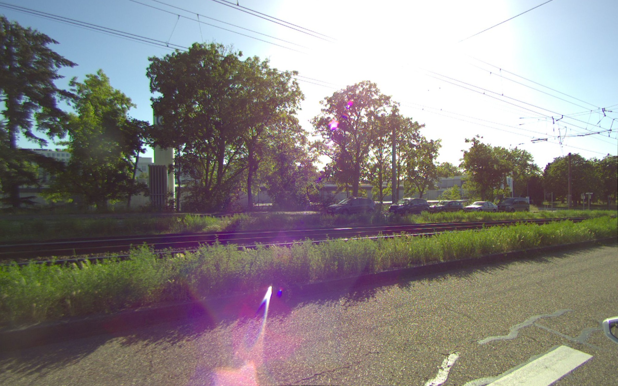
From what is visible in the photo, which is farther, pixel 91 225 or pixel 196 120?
pixel 196 120

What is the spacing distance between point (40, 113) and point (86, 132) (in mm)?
12754

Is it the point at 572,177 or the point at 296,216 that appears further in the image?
the point at 572,177

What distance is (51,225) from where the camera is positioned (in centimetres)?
975

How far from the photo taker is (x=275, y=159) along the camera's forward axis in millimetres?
35637

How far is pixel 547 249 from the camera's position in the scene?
8.90 m

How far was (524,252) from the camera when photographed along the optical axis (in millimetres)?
8287

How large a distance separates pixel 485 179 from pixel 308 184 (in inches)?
994

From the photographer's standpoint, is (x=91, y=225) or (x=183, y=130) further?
(x=183, y=130)

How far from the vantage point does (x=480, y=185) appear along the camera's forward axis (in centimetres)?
4538

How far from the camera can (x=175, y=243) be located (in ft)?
27.0

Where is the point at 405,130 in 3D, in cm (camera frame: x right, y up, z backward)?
(1199, 793, -4030)

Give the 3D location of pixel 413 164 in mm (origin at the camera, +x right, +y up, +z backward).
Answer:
(12723, 3739, -39579)

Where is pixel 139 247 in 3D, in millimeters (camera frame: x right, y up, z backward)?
(-4140, -1214, -7626)

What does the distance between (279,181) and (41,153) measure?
69.9 feet

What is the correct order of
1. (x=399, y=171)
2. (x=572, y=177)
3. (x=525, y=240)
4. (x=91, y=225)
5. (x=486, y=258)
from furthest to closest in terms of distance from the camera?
1. (x=572, y=177)
2. (x=399, y=171)
3. (x=91, y=225)
4. (x=525, y=240)
5. (x=486, y=258)

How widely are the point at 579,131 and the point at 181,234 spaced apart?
85.5 ft

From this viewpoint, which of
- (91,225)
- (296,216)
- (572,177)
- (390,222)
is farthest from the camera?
(572,177)

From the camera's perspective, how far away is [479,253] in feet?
24.2

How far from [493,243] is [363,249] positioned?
166 inches

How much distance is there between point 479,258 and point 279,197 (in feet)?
78.2

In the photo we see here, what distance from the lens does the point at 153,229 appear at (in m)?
10.6

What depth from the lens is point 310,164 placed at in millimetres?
39547
